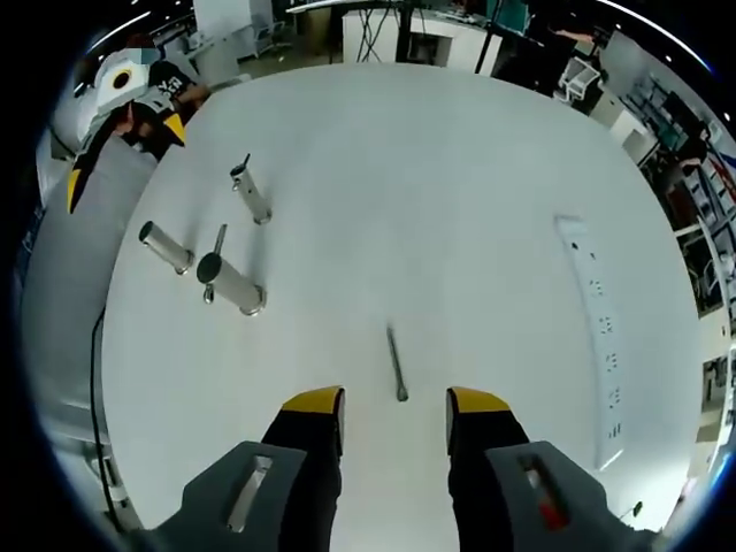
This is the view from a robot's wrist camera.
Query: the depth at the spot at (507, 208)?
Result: That's 0.218 m.
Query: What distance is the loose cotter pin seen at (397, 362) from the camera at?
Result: 0.160 m, roughly.
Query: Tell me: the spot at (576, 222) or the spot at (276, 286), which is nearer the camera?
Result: The spot at (276, 286), it seems.
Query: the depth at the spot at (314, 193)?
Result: Somewhere near 0.210 m.
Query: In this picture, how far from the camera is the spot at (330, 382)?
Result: Its depth is about 0.153 m.
